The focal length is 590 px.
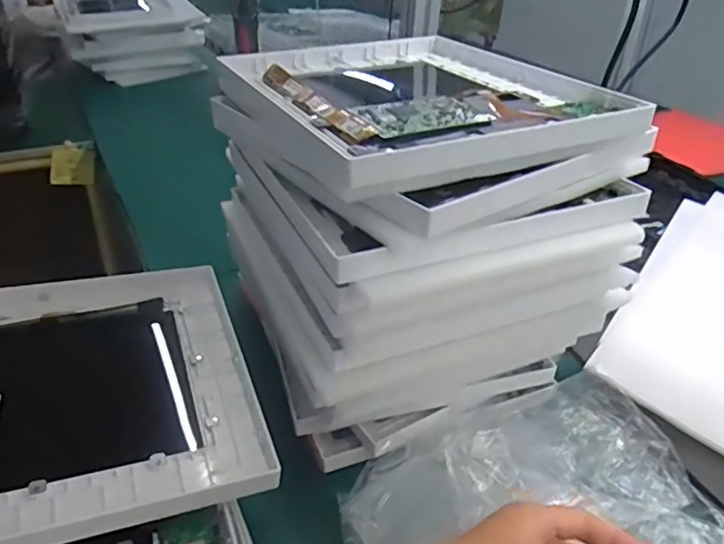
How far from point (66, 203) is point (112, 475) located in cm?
126.9

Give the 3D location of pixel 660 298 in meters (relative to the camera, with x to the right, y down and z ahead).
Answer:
(0.330, 0.030, 0.653)

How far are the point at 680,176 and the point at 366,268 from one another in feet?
2.80

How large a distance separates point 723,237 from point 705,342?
0.656 feet

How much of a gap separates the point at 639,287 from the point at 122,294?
54.5 centimetres

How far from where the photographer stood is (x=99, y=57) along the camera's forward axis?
1.45 meters

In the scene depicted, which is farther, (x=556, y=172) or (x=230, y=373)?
(x=230, y=373)

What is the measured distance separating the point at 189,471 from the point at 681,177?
93.6cm

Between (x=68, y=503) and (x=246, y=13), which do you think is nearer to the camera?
(x=68, y=503)

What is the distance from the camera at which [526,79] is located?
53.5 cm

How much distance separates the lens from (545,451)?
0.52 m

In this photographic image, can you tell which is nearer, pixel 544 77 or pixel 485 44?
pixel 544 77

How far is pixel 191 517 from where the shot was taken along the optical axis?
0.40 metres

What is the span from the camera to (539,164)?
41.0 cm

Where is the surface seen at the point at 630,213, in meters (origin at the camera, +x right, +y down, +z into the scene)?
(0.197, -0.043, 0.433)

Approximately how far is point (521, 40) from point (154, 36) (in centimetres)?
90.6

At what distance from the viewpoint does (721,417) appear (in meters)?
0.55

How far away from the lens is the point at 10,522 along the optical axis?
361mm

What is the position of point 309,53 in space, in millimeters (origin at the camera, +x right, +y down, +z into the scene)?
(-54, -223, 604)

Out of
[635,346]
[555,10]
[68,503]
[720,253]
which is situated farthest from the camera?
[555,10]

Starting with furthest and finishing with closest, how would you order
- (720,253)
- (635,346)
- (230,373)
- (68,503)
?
(720,253), (635,346), (230,373), (68,503)

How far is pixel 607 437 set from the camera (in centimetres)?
52.1

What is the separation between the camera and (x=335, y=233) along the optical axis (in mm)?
407
